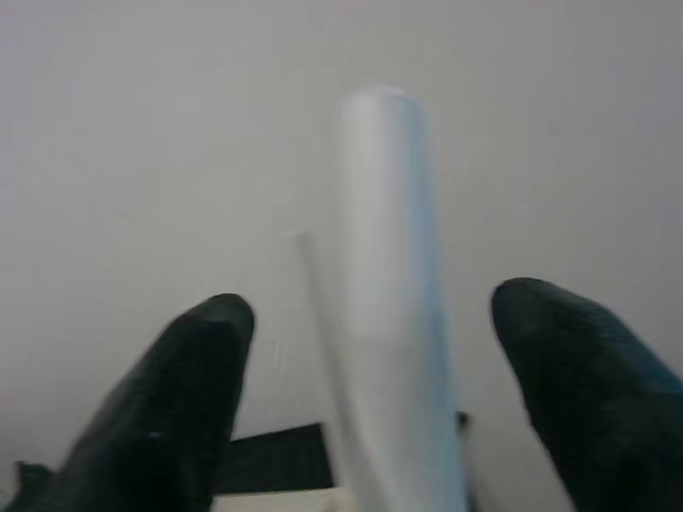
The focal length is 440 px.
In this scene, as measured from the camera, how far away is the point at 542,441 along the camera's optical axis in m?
0.08

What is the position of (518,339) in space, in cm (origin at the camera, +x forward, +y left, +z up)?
(8.6, -3.3, -1.6)

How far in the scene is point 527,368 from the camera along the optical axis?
0.08 m

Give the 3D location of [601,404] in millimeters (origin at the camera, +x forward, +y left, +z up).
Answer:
(63, -36, -21)

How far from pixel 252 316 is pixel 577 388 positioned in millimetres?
69

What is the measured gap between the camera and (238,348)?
3.46 inches

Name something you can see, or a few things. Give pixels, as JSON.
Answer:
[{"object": "tube", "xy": [391, 300]}]

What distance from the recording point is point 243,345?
0.09 meters

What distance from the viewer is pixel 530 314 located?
3.29 inches

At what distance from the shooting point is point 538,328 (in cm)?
7.9

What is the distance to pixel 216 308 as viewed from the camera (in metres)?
0.09

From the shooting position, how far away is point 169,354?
0.234 ft
